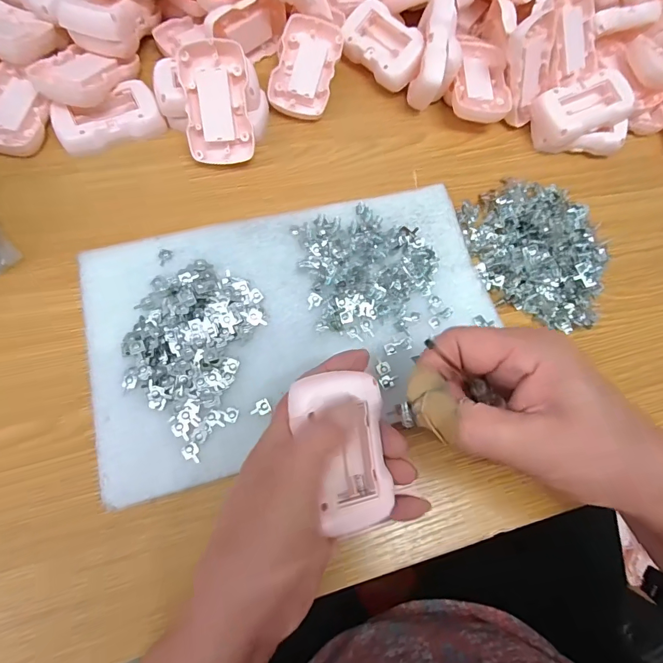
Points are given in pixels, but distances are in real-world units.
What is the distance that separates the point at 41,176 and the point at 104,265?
103mm

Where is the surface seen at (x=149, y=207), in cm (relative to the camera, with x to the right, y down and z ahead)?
(-15.4, -10.5, 33.9)

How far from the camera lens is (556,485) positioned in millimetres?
189

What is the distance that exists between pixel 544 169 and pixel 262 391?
14.19 inches

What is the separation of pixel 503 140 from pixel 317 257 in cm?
24.8

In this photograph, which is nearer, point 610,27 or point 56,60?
point 56,60

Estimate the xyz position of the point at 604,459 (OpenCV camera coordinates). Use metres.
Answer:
(0.124, 0.058, 0.182)

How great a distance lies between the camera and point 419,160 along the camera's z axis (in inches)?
15.03

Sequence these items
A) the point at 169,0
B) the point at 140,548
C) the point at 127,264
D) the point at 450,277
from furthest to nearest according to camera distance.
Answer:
the point at 169,0, the point at 450,277, the point at 127,264, the point at 140,548

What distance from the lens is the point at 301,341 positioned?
298mm

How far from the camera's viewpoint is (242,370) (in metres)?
0.284

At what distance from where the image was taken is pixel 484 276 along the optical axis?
1.105 ft

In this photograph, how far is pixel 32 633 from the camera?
23.2cm

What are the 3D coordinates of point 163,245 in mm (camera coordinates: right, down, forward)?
(-131, -67, 312)

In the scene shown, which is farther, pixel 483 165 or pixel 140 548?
pixel 483 165

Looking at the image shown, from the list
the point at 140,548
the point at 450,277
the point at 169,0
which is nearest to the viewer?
the point at 140,548

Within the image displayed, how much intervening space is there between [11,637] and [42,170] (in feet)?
1.068

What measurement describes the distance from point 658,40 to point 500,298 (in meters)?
0.349

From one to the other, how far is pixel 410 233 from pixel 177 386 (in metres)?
0.216

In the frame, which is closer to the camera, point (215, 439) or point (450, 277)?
point (215, 439)

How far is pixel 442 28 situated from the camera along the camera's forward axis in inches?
14.11

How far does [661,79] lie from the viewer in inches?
16.33

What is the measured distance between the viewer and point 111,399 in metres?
0.268
